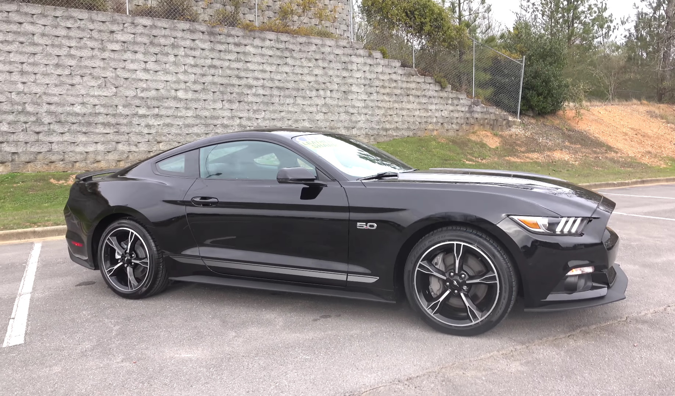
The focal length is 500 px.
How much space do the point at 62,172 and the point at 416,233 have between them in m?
11.4

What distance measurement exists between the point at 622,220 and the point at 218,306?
670cm

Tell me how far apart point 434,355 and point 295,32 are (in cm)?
1393

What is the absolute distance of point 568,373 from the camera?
9.50ft

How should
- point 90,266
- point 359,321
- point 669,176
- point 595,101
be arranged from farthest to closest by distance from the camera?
point 595,101, point 669,176, point 90,266, point 359,321

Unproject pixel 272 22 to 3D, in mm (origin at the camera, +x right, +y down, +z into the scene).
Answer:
(-2022, -5497, 15562)

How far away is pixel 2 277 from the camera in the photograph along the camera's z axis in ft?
17.2

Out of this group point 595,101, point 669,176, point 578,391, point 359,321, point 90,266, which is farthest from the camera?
point 595,101

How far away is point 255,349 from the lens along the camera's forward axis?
3342mm

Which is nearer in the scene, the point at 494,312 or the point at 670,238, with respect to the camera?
the point at 494,312

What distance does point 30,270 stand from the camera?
18.0 ft

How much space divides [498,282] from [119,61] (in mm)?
12231

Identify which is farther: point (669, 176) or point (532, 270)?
point (669, 176)

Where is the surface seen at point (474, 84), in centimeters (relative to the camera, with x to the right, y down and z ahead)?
(535, -444, 1944)

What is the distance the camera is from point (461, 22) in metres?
20.0

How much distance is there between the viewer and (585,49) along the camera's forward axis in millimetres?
26812

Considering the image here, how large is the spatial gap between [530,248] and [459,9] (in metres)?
24.1

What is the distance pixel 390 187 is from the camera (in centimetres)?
362

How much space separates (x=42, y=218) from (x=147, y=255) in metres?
4.92

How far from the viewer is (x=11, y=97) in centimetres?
1161

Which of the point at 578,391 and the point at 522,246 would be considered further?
the point at 522,246

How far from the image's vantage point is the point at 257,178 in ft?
13.3

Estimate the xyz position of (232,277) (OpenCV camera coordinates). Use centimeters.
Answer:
(-87, 65, 409)
